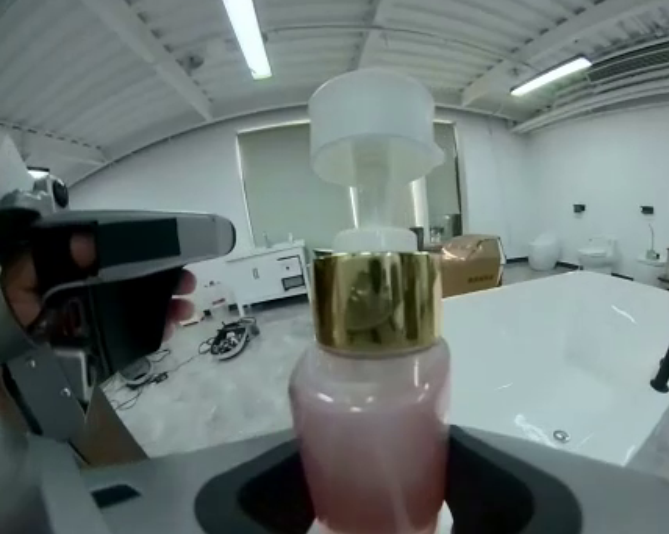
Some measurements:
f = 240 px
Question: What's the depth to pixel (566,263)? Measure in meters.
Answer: 2.98 metres

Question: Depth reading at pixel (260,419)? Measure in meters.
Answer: 1.19 metres

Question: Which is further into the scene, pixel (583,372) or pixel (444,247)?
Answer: pixel (444,247)

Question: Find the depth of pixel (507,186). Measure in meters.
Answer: 3.69 metres

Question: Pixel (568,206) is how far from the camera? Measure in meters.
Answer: 2.87 metres

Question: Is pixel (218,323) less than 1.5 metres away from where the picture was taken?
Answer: no

